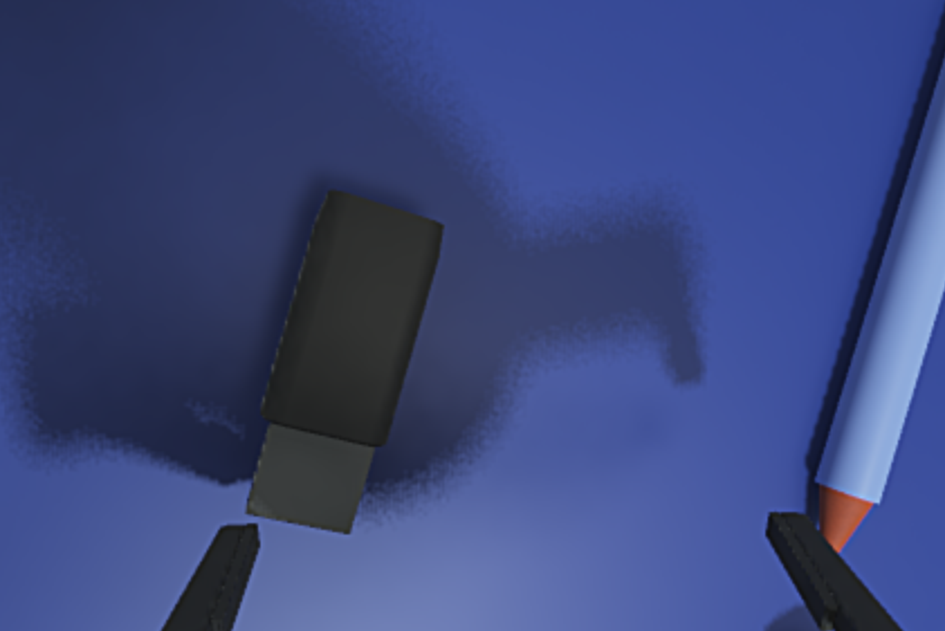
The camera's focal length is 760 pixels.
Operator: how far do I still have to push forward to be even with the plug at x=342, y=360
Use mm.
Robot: 12 mm.
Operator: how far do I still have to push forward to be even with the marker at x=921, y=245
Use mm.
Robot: 49 mm.
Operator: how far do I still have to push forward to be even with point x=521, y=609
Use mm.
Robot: 15 mm.
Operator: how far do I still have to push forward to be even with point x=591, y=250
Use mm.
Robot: 44 mm.
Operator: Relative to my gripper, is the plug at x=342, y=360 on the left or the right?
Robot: Left.
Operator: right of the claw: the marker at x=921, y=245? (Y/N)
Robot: Y.
